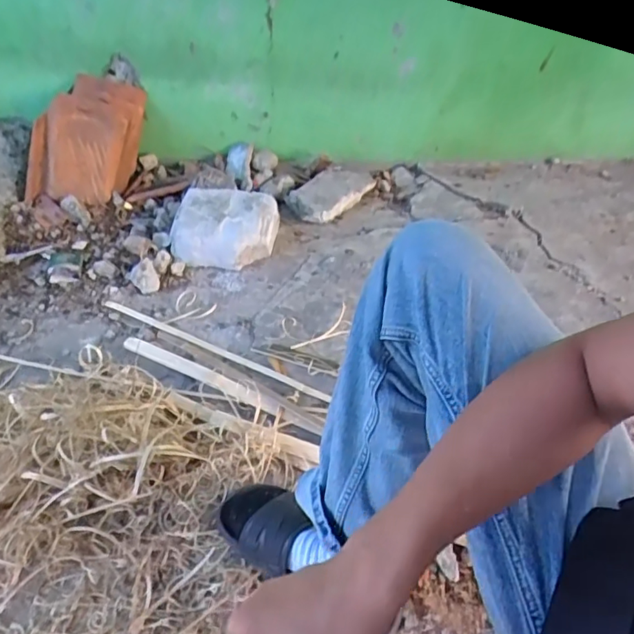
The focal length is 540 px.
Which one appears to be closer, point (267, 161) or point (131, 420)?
point (131, 420)

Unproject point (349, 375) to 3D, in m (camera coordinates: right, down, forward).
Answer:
(0.036, 0.066, 0.607)

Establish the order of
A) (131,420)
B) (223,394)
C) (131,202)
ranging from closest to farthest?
(131,420) < (223,394) < (131,202)

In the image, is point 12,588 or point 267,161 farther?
point 267,161

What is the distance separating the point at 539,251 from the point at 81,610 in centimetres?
114.6

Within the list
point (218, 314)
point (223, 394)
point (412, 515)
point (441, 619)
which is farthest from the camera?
point (218, 314)

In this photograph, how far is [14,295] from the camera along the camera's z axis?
4.021 feet

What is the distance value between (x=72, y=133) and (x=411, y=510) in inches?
55.80

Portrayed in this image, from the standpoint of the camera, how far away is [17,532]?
758 mm

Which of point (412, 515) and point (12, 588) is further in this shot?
point (12, 588)

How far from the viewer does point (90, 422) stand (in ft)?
2.74

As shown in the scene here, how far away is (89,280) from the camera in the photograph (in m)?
1.27

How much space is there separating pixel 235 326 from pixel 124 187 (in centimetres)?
59.7

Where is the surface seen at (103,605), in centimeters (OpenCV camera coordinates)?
(-28.7, 38.8, 72.7)

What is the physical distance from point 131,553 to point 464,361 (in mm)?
583

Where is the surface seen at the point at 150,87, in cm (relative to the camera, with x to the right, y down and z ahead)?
(-51.5, -71.1, 167.4)

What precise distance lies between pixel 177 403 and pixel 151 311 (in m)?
0.31

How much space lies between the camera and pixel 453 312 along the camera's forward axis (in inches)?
19.07

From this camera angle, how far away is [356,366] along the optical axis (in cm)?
60.2

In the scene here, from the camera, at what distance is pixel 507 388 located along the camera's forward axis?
1.316 feet

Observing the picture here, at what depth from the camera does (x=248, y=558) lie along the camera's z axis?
2.467 ft

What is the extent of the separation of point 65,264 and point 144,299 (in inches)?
8.52

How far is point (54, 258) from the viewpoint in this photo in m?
1.32
